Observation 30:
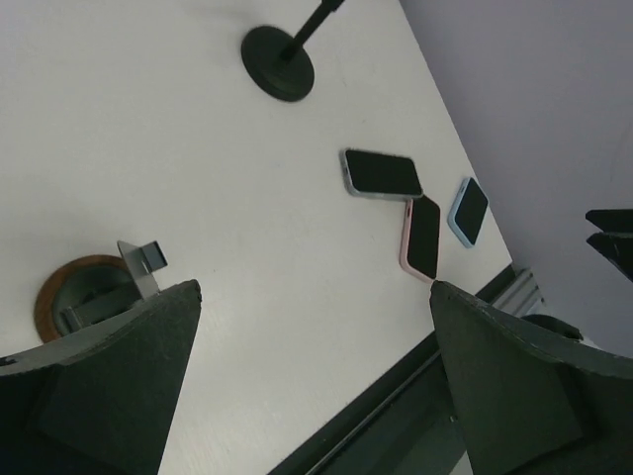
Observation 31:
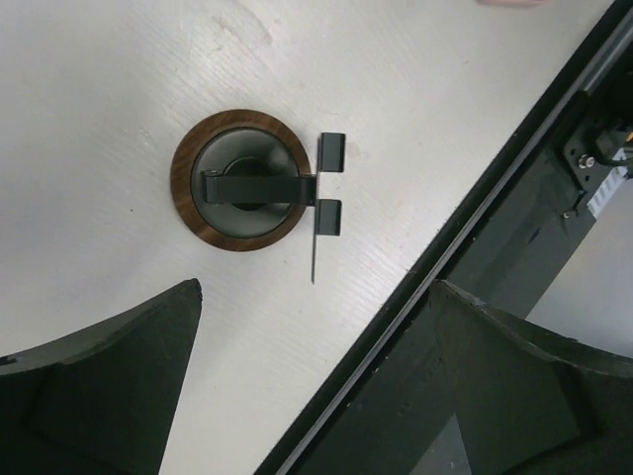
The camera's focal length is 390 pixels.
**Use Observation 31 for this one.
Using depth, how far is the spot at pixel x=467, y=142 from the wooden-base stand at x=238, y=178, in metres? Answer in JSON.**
{"estimate_m": 0.205}

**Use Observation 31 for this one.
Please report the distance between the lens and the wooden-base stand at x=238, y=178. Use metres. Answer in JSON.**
{"estimate_m": 0.230}

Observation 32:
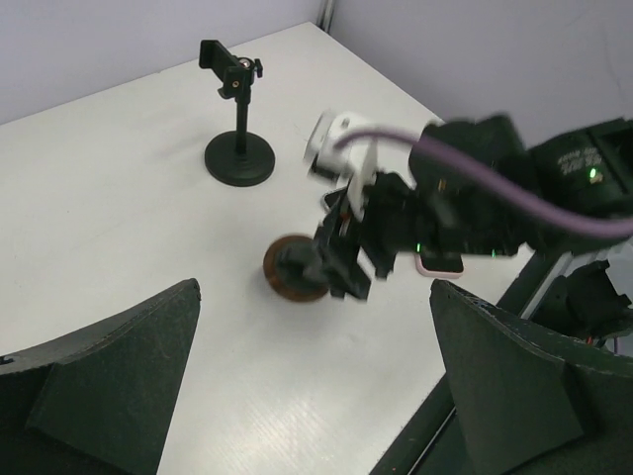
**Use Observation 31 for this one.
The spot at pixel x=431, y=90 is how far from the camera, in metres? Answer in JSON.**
{"estimate_m": 0.301}

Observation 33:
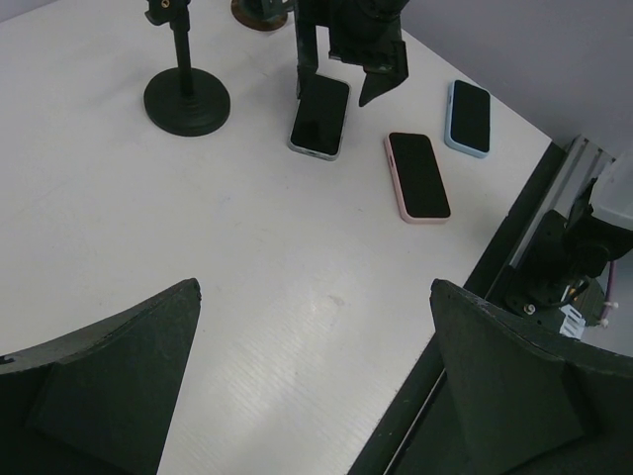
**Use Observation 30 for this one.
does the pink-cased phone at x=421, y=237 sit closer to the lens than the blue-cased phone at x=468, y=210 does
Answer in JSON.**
{"estimate": true}

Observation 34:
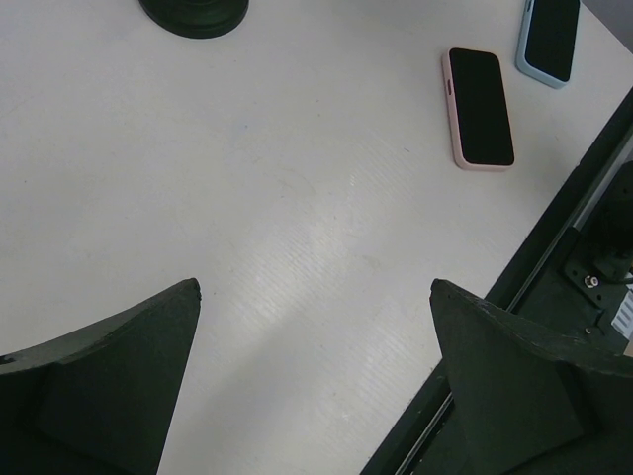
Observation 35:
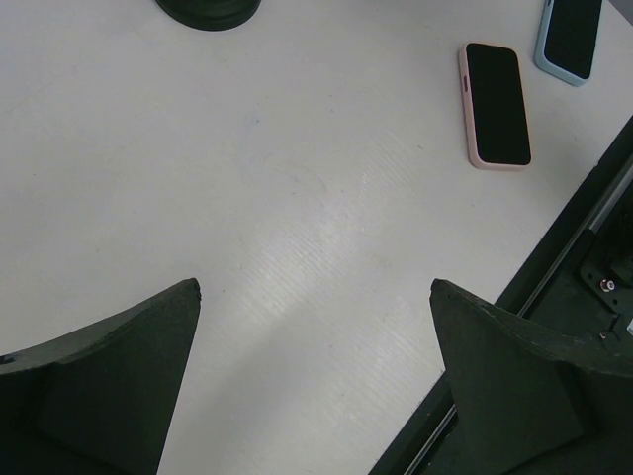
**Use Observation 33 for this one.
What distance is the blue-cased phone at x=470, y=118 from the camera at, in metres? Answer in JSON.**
{"estimate_m": 0.633}

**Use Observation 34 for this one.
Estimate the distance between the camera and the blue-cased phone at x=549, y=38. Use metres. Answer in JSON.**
{"estimate_m": 0.491}

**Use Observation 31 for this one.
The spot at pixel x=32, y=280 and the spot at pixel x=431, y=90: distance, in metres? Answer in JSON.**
{"estimate_m": 0.302}

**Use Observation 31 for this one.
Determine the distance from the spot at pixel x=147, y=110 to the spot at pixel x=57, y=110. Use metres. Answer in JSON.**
{"estimate_m": 0.045}

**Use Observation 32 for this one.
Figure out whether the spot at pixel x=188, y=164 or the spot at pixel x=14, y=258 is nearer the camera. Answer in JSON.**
{"estimate": "spot at pixel x=14, y=258"}

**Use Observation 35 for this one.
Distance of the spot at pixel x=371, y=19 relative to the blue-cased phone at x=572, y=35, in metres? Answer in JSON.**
{"estimate_m": 0.261}

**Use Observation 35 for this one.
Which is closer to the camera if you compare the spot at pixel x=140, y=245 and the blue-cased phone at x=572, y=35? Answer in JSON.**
{"estimate": "spot at pixel x=140, y=245"}

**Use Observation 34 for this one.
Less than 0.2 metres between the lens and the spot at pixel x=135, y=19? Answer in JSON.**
{"estimate": false}

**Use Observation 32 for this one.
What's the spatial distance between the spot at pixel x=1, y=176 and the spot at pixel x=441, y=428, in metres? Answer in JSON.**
{"estimate_m": 0.673}

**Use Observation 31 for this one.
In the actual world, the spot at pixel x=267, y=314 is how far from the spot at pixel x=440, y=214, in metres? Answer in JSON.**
{"estimate_m": 0.170}

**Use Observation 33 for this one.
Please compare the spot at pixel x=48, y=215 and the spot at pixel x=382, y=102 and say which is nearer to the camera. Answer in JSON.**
{"estimate": "spot at pixel x=48, y=215"}

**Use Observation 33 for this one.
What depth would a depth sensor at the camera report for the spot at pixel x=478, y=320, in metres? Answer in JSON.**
{"estimate_m": 0.105}

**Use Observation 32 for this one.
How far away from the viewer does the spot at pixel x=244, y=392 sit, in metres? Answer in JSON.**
{"estimate_m": 0.447}

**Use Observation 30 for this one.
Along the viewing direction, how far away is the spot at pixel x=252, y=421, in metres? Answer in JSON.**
{"estimate_m": 0.387}

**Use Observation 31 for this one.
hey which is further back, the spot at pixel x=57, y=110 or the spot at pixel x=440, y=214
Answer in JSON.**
{"estimate": "spot at pixel x=440, y=214"}

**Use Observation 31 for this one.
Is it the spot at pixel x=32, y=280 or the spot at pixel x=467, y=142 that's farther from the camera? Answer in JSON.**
{"estimate": "spot at pixel x=467, y=142"}

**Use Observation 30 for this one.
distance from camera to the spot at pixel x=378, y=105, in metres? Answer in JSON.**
{"estimate_m": 0.666}

